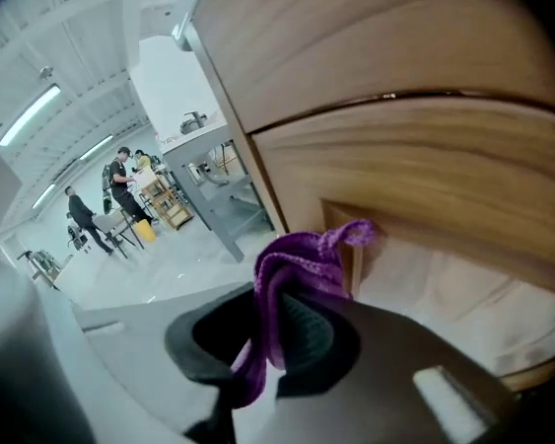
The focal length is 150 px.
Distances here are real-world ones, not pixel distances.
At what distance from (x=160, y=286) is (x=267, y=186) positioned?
4.843 feet

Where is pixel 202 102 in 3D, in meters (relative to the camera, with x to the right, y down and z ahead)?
(-1.559, -2.538, 2.352)

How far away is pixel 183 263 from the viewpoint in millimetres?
1161

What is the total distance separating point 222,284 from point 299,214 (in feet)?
3.109

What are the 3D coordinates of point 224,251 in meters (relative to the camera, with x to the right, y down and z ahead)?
(-0.413, 0.232, 1.116)

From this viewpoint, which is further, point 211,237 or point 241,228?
point 211,237

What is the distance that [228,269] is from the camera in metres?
0.958

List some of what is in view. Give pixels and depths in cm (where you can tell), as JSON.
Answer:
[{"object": "sink cabinet", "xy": [413, 145]}, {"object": "purple cloth", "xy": [284, 279], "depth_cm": 10.4}]

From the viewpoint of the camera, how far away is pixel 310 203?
86 mm

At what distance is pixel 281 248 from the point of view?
0.353ft

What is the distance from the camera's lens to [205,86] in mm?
2271

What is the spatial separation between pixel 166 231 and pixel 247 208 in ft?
5.406

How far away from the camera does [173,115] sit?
1988 millimetres

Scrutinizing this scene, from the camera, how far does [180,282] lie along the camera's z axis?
99.1 cm

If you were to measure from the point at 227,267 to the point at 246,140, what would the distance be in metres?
1.016

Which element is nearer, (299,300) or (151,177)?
(299,300)

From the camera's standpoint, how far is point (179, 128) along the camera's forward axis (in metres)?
2.173

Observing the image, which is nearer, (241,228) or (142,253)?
(241,228)
